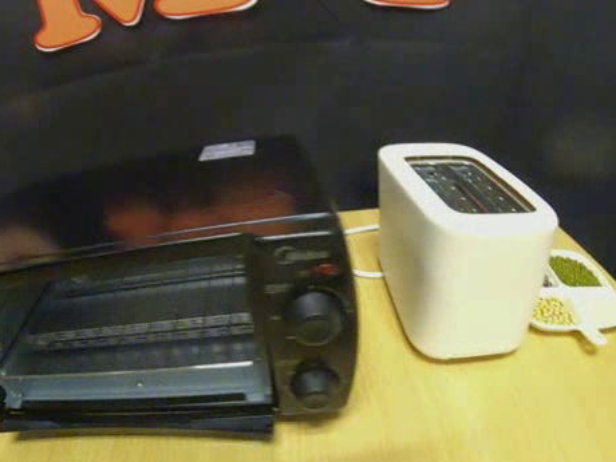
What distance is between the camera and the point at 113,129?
2.083 feet

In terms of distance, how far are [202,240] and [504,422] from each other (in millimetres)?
305

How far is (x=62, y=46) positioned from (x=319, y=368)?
2.091ft

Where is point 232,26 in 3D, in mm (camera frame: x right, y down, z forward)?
(-81, -352, 579)

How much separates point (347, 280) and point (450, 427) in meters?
0.190

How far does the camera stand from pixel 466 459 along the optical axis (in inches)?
11.44

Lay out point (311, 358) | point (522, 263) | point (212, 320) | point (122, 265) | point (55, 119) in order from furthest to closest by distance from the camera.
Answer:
point (55, 119), point (212, 320), point (522, 263), point (311, 358), point (122, 265)

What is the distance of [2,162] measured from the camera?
24.95 inches

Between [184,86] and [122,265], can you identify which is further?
[184,86]

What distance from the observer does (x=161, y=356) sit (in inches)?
13.59

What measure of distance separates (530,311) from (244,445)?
294 mm

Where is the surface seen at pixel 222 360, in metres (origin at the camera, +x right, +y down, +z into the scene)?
(-0.069, 0.124, 0.345)

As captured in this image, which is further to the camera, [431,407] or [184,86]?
[184,86]

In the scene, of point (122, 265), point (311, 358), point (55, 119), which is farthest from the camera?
point (55, 119)

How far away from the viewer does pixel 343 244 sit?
24.7cm

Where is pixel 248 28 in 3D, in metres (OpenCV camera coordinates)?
(-0.060, -0.347, 0.584)

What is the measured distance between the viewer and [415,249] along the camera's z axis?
1.251ft

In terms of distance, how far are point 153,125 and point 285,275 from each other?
50.2cm

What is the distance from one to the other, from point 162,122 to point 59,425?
523 millimetres

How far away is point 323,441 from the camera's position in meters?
0.307

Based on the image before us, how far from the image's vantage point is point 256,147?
1.314 ft

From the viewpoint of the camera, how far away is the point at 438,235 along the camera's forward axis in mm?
334

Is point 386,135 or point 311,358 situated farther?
point 386,135
